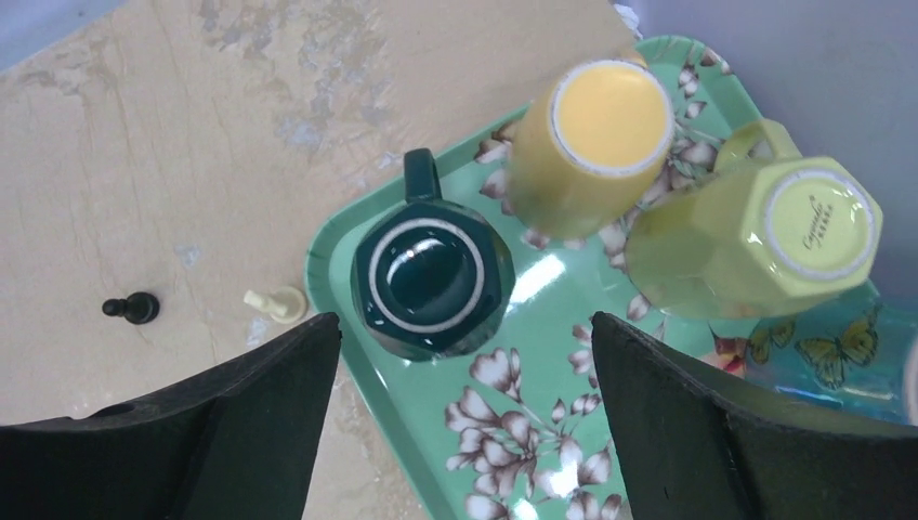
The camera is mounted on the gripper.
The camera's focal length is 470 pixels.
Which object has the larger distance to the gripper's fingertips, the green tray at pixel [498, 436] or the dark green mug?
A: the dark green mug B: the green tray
B: the green tray
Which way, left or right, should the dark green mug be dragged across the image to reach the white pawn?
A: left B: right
A: left
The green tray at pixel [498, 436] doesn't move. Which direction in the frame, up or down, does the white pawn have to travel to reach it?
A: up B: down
B: down
